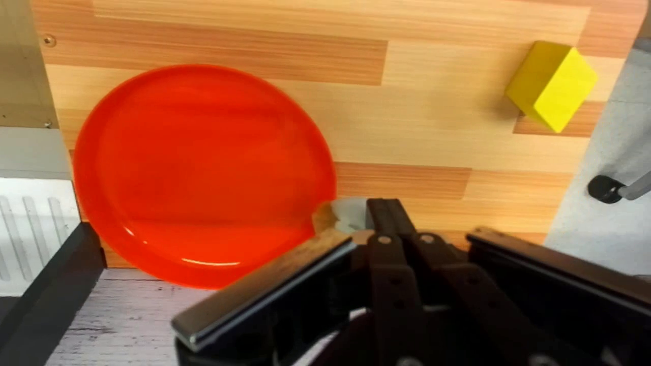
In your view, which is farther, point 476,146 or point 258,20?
point 476,146

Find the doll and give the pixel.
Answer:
(351, 213)

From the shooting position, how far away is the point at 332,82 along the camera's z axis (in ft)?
0.859

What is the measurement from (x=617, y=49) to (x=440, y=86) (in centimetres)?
12.6

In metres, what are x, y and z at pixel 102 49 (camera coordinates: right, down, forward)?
(-0.147, -0.089, 0.245)

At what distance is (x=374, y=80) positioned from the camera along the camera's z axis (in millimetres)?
263

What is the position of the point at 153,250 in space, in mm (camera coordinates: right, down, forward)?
(-141, 54, 306)

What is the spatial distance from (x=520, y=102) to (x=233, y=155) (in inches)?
8.12

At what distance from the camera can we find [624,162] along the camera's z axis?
1058 millimetres

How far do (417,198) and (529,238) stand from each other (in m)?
0.117

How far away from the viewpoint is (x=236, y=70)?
0.239 metres

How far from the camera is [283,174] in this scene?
0.286 m

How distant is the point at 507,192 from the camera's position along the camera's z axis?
314 millimetres

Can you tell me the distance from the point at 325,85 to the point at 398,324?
0.208 meters

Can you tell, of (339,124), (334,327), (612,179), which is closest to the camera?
(334,327)

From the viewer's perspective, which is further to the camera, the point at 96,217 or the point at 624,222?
the point at 624,222

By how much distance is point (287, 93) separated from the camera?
10.39 inches

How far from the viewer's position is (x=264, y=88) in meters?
0.251
